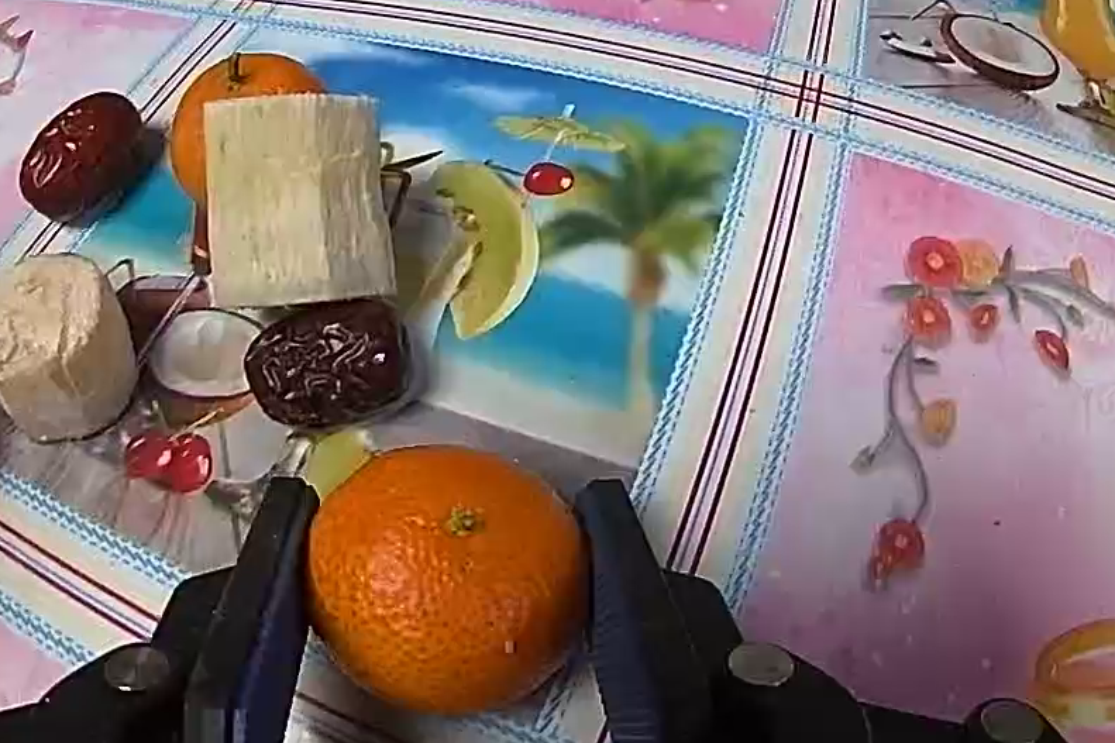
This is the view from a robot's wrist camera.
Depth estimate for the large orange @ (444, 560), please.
Estimated at 9.8 cm.
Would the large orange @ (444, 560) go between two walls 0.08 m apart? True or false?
True
